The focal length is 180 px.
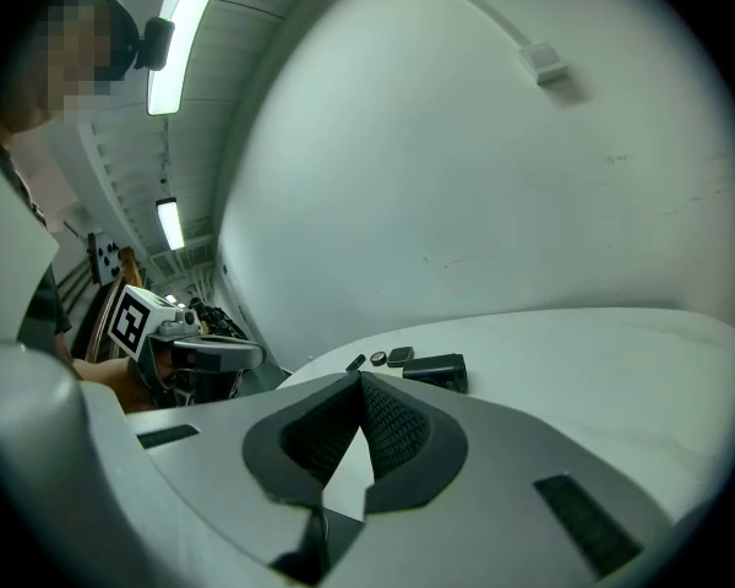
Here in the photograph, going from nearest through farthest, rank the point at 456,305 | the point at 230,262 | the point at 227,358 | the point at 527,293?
1. the point at 227,358
2. the point at 527,293
3. the point at 456,305
4. the point at 230,262

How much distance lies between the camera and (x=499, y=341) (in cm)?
38.2

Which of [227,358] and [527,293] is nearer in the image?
[227,358]

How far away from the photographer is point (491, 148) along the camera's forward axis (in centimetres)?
32.9

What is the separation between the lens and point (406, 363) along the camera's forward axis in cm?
36.3

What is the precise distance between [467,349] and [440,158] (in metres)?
0.509

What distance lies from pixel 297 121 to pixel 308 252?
66.9 cm

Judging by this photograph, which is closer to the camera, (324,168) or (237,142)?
(324,168)

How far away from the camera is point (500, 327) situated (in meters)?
0.419

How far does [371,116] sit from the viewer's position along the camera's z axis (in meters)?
0.460

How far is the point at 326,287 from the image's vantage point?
95.9 cm

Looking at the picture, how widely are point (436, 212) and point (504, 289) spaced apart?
0.292 meters

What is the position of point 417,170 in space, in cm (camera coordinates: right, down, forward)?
(14.7, -35.9, 46.8)

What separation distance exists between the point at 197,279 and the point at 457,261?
19.083ft

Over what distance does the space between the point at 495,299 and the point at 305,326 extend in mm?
1198

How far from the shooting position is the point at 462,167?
39.3 cm

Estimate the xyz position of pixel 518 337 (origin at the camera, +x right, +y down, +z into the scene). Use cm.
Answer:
(34.8, 10.4, 35.5)

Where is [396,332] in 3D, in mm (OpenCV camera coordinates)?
(105, 142, 667)

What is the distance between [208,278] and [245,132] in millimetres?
4640

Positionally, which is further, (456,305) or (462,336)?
(456,305)

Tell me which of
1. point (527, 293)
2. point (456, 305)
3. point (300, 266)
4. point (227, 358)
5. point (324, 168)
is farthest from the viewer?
point (300, 266)

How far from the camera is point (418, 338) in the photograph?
1.842ft

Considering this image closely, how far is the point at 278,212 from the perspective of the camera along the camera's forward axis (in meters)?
0.997
